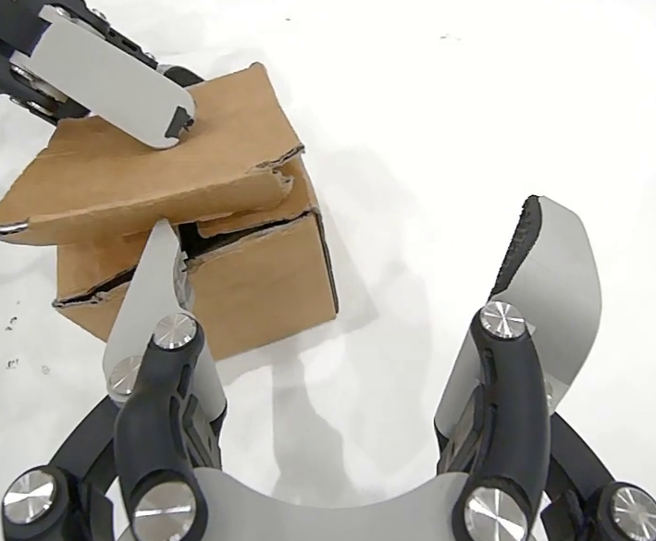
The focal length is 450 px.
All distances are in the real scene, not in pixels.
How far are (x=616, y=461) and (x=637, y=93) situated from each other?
0.206 m

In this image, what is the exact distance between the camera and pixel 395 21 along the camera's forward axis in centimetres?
29.6

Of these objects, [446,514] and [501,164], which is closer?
[446,514]

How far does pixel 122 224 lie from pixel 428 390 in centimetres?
13.2

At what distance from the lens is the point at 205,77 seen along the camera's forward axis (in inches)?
11.37

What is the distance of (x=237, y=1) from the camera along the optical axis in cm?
32.3

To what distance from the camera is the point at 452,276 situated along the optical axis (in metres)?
0.213

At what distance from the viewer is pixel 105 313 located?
0.492 feet

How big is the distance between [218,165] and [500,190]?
0.157 metres

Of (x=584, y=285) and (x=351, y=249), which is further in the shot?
(x=351, y=249)

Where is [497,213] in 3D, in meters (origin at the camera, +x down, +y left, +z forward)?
(-0.028, -0.082, 0.225)

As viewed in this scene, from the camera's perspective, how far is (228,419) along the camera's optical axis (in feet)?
0.648

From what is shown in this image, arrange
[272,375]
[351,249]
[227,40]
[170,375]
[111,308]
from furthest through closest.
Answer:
[227,40]
[351,249]
[272,375]
[111,308]
[170,375]

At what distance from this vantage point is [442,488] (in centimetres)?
6.6

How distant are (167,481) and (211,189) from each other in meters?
0.076

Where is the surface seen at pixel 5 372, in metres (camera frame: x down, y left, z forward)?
(0.045, 0.147, 0.217)

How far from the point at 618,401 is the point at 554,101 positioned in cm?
16.8

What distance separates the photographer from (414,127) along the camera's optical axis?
254 millimetres

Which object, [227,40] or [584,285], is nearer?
[584,285]

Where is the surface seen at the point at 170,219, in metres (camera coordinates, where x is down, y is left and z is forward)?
(-0.015, 0.046, 0.131)

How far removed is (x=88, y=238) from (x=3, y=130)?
21.2 cm

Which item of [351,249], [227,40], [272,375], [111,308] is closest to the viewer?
[111,308]

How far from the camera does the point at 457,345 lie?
200mm
